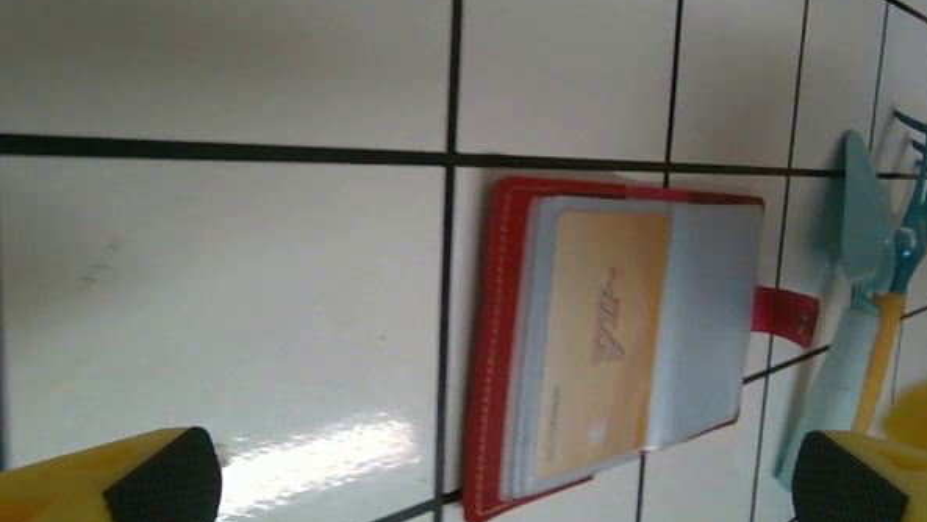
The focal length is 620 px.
Figure out the distance from the fingertips to the tan-orange credit card at pixel (602, 333).
(1) 4.6 inches (2) 2.3 inches
(1)
Sideways move to line up with the card holder at pixel (712, 324), please.
(1) 3.3 inches to the left (2) 3.3 inches to the right
(2)
